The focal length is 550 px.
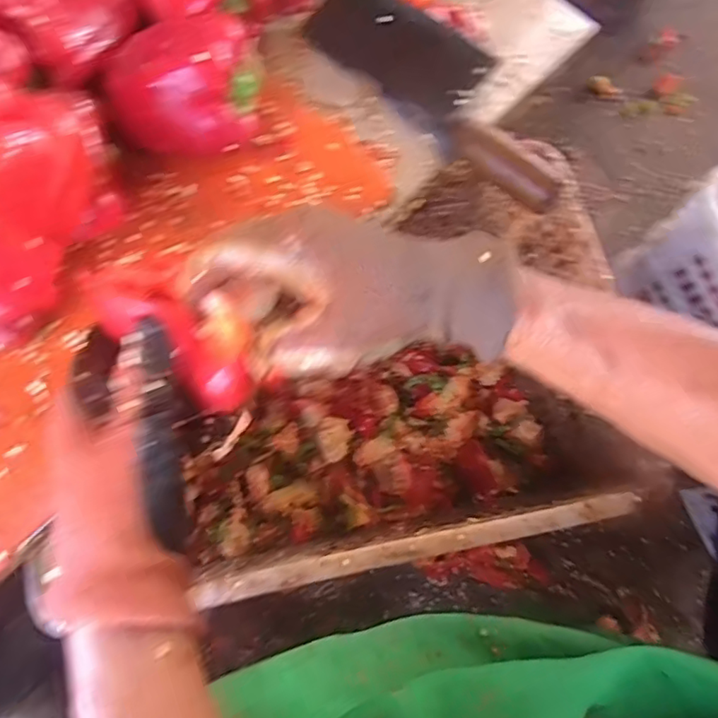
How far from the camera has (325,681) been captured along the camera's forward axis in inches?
14.99

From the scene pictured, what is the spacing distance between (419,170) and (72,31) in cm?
24.9

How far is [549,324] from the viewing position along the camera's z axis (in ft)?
0.820

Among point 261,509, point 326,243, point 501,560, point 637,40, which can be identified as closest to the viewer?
point 326,243

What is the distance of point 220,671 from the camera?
0.615 metres

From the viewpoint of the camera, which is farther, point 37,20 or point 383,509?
point 383,509

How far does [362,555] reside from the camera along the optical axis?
434 mm

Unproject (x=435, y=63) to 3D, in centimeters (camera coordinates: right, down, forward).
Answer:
(5.8, -22.7, 40.5)

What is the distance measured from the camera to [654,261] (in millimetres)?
596

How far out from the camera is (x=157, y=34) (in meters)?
0.352

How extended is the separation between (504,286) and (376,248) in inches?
2.40

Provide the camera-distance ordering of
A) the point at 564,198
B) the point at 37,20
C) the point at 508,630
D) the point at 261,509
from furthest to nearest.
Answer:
the point at 261,509 → the point at 564,198 → the point at 508,630 → the point at 37,20

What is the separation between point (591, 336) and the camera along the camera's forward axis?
25.0cm

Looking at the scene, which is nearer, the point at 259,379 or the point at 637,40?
the point at 259,379

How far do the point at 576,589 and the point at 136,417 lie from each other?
61.1cm

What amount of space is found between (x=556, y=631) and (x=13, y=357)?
1.332 feet

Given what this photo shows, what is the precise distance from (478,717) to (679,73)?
0.875 meters

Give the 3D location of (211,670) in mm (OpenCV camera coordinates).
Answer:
(-158, 328, 615)

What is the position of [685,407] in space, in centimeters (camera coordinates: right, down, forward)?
(14.5, 2.0, 25.0)

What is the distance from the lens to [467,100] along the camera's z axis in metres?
0.395

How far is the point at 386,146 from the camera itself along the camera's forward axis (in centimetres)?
39.8

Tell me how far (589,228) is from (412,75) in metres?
0.221

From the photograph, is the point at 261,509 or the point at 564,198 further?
the point at 261,509
